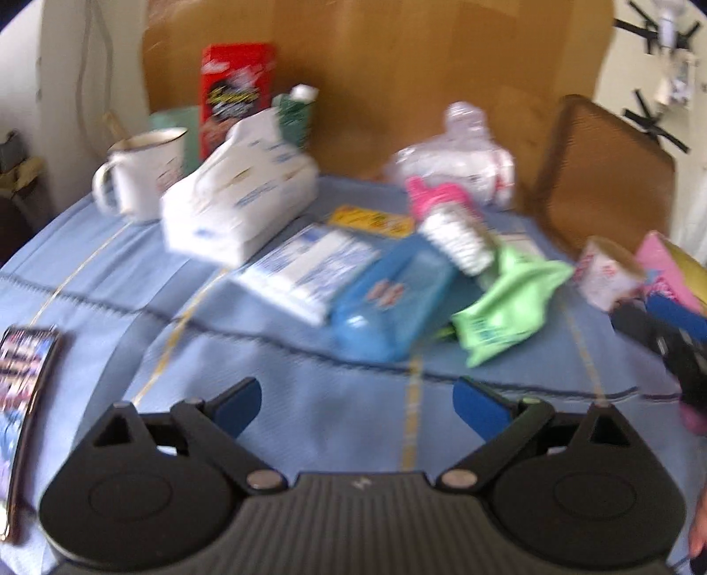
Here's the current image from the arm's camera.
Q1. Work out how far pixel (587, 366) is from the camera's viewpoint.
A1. 22.1 cm

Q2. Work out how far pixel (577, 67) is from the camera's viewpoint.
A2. 33.8 cm

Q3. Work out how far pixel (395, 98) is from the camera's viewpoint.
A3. 42.5 cm

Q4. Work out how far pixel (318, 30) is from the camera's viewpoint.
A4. 35.2 cm

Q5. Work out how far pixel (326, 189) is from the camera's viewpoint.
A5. 39.0 cm

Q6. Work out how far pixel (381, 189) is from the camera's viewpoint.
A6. 41.6 cm

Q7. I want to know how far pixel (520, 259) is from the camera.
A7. 22.1 cm

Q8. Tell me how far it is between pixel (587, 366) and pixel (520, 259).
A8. 10.8 cm

